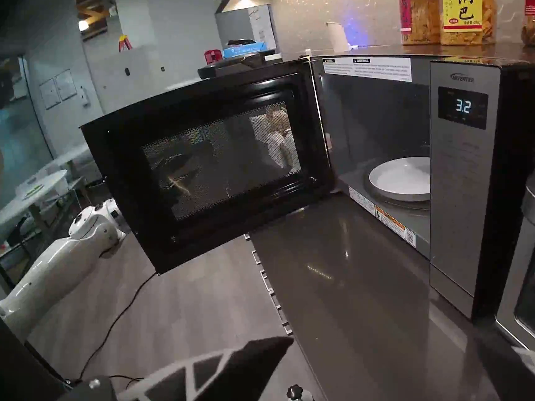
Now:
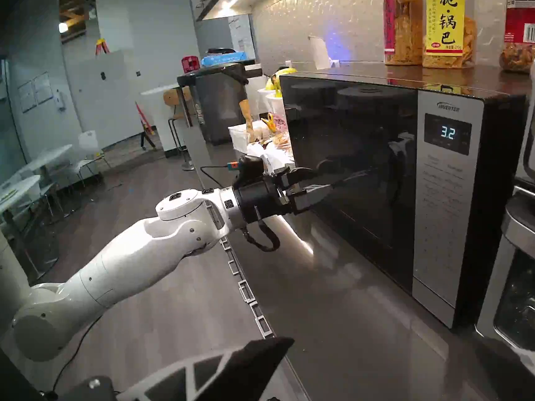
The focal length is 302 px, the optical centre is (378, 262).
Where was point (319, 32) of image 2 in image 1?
[337, 18]
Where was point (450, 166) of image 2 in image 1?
[466, 143]
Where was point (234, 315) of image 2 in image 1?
[259, 303]
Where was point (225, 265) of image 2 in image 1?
[249, 254]
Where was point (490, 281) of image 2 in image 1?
[511, 268]
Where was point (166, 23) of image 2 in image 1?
[188, 18]
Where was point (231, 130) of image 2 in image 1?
[252, 120]
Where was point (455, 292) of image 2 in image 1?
[474, 279]
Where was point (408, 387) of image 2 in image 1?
[422, 379]
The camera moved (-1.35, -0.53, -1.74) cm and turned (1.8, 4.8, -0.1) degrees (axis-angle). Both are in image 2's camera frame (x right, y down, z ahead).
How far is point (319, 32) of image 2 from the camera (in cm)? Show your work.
Match in image 1: (337, 18)
Lens distortion: too large to triangulate
Depth by eye ≈ 109.8 cm
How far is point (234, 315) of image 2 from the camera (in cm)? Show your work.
Match in image 1: (259, 303)
Lens distortion: small
Corrected for the turn = (259, 303) rotated by (-1.8, -4.8, 0.1) degrees = (228, 314)
Disparity in x = 228 − 234 = -6 px, too small to triangulate
Depth by eye ≈ 162.0 cm
